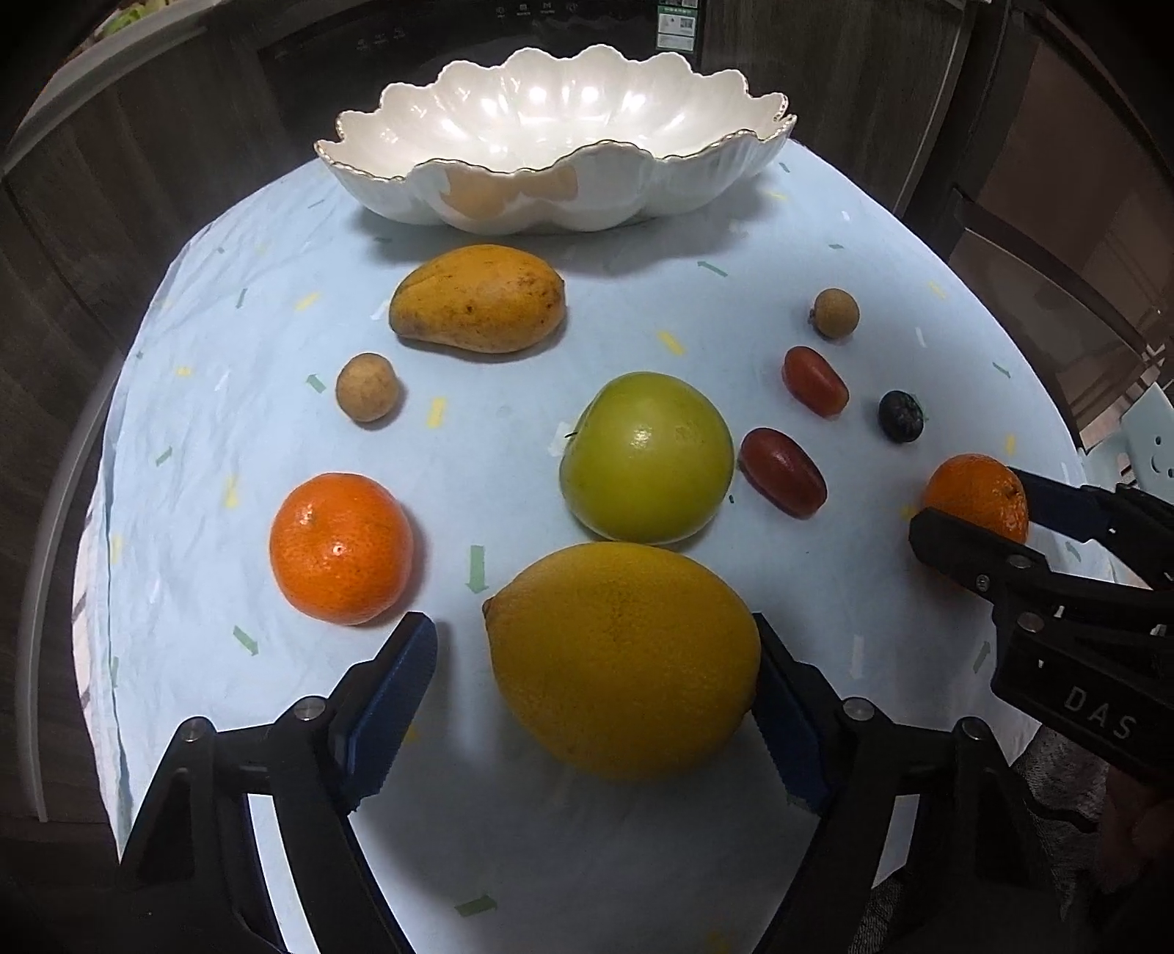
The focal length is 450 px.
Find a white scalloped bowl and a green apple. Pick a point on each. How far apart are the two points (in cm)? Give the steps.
White scalloped bowl: pixel (621, 153), depth ≈ 12.8 cm
Green apple: pixel (646, 472), depth ≈ 10.5 cm
Gap across the image ≈ 11.8 cm
Depth gap = 12.8 - 10.5 = 2.3 cm
Straight-line distance = √(gap across the image² + depth gap²) = √(11.8² + 2.3²) = 12.0 cm
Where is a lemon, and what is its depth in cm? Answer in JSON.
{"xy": [625, 654], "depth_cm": 7.9}
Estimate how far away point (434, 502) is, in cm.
14.6
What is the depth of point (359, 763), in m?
0.064
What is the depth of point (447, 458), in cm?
15.3
